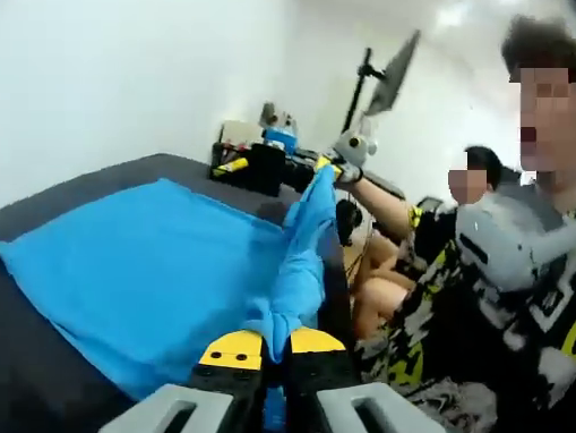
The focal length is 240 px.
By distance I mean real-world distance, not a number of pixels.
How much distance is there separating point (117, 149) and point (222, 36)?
743 millimetres

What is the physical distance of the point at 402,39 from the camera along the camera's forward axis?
1.861 meters

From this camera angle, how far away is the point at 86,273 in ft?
0.723

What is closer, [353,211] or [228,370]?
[228,370]

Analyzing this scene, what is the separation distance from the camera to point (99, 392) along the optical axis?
0.116 metres

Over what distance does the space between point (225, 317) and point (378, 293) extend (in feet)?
2.376

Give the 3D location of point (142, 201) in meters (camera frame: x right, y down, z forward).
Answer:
(-0.306, -0.034, 0.439)

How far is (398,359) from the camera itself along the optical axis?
37.4 centimetres

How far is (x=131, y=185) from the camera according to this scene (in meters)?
0.496

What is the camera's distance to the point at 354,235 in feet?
8.683

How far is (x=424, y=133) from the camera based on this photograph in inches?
84.49

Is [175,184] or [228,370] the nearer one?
[228,370]

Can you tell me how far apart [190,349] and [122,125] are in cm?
66.3

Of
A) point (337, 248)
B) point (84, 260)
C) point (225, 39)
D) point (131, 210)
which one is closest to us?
point (84, 260)

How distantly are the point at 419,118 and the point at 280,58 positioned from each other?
5.028 ft

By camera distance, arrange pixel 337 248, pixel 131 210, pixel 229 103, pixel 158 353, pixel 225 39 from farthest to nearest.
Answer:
pixel 229 103
pixel 225 39
pixel 337 248
pixel 131 210
pixel 158 353

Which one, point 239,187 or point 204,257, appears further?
point 239,187

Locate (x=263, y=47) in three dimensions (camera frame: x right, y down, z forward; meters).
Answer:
(-0.153, -1.217, 1.408)

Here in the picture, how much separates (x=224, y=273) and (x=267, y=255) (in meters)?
0.104

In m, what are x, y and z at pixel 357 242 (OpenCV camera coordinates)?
(0.778, 0.281, 2.613)

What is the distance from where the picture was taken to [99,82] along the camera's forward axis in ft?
1.260

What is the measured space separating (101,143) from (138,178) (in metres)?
0.161

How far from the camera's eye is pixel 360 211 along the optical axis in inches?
92.96
